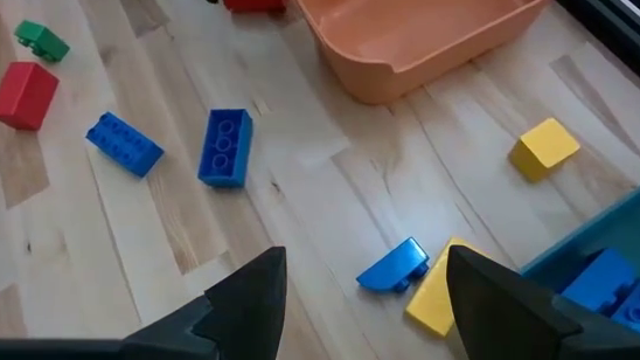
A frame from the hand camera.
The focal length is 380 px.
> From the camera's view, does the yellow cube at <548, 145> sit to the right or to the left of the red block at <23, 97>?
right
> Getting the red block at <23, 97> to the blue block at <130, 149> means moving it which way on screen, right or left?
right
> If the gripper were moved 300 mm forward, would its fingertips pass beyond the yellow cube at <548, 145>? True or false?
True.
